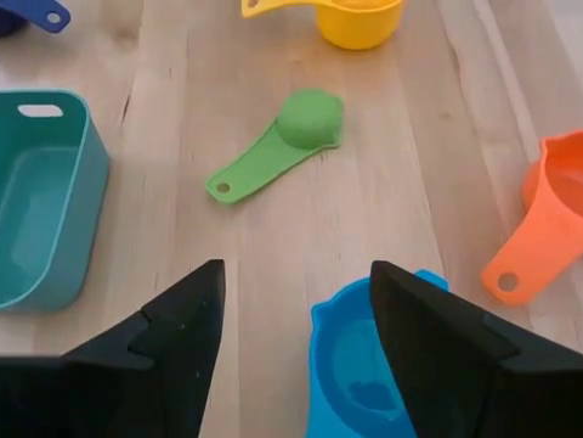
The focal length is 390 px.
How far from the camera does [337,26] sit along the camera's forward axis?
334mm

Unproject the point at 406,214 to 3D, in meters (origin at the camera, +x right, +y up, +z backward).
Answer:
(0.082, 0.003, -0.291)

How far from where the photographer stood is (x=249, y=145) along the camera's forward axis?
1.036 ft

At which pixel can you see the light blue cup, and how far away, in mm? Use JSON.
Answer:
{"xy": [362, 364], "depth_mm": 234}

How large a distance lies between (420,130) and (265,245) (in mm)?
154

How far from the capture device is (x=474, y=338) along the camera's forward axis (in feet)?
0.226

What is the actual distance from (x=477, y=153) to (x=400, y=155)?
0.058m

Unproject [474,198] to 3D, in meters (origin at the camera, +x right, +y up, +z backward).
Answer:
(0.131, 0.015, -0.296)

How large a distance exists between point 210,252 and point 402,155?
0.163 metres

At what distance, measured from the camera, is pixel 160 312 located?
0.243 ft

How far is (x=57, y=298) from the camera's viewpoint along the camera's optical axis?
24.2 centimetres

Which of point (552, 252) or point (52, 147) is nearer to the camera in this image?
point (552, 252)

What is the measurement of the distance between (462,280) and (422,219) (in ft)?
0.160

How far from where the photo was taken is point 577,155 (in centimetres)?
28.2

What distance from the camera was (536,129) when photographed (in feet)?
1.046

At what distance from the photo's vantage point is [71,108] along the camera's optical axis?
275 millimetres

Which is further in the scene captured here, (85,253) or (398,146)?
(398,146)

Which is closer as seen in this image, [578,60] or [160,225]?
[160,225]
